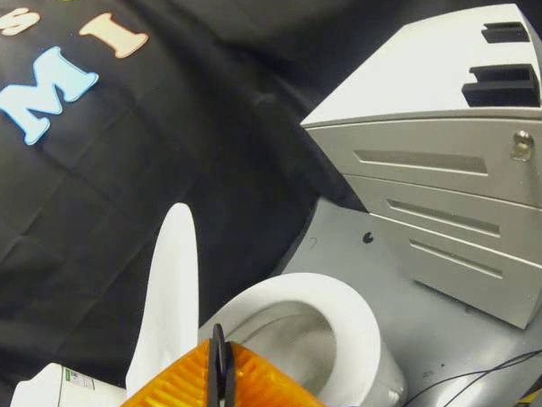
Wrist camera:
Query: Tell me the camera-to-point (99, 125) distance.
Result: around 87.1cm
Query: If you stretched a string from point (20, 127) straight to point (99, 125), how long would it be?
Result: around 30.9cm
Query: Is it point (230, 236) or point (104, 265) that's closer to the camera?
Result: point (104, 265)
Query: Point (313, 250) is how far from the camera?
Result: around 119.2cm
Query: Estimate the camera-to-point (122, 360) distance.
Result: around 87.4cm
